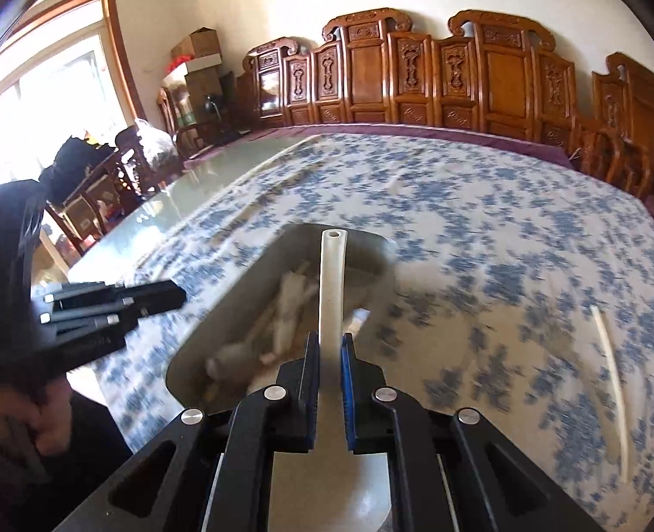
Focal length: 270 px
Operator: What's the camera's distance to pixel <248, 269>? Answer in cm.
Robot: 24.1 centimetres
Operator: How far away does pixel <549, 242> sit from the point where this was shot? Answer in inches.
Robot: 10.3 inches
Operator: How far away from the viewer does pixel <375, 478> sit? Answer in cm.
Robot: 13.7 centimetres
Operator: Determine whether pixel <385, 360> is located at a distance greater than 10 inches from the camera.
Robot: nope
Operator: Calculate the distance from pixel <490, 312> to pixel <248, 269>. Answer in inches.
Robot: 9.1 inches
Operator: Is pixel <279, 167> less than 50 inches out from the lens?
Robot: yep
